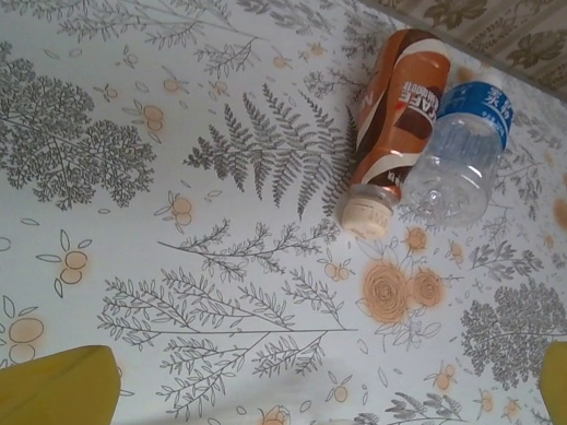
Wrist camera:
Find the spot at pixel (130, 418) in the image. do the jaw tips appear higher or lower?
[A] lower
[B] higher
B
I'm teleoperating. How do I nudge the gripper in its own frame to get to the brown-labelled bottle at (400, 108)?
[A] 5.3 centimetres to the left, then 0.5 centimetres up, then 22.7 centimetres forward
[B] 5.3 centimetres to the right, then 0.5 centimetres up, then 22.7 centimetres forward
B
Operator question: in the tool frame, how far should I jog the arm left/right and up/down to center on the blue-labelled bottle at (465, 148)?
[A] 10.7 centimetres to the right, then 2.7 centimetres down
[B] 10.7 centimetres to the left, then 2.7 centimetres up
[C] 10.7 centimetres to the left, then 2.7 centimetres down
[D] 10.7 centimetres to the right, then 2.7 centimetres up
A
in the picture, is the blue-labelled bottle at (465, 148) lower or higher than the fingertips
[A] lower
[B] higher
B
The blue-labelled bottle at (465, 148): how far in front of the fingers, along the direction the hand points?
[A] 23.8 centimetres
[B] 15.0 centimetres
A
